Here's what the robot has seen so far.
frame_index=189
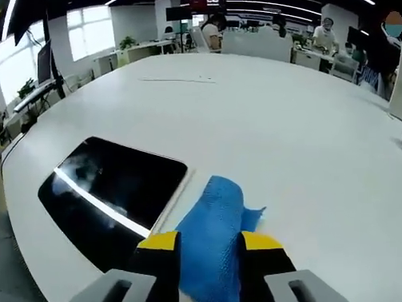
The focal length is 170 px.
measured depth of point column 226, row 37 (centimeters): 87.1
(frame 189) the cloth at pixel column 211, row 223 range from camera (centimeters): 12.0
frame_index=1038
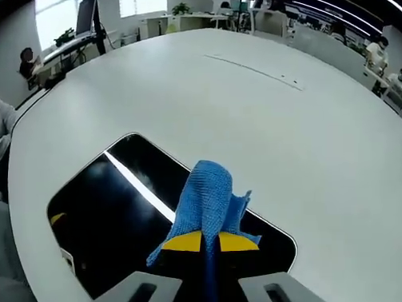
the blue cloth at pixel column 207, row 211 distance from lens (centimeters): 10.6
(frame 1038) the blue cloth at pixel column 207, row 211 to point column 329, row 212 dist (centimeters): 13.8
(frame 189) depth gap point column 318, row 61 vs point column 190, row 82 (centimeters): 142.9
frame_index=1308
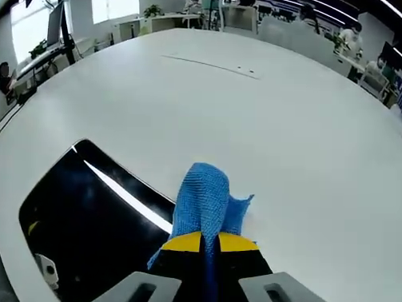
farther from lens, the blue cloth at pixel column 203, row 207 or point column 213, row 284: blue cloth at pixel column 203, row 207
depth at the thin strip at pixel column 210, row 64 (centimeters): 37.7
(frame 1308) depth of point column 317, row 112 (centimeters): 26.7
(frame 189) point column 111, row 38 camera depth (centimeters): 399.4
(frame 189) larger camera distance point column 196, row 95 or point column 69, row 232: point column 196, row 95
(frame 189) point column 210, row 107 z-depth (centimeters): 32.7
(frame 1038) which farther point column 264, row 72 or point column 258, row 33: point column 258, row 33
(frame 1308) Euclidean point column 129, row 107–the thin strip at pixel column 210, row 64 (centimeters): 23.9
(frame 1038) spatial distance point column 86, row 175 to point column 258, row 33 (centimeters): 209.0
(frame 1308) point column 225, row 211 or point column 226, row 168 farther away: point column 226, row 168
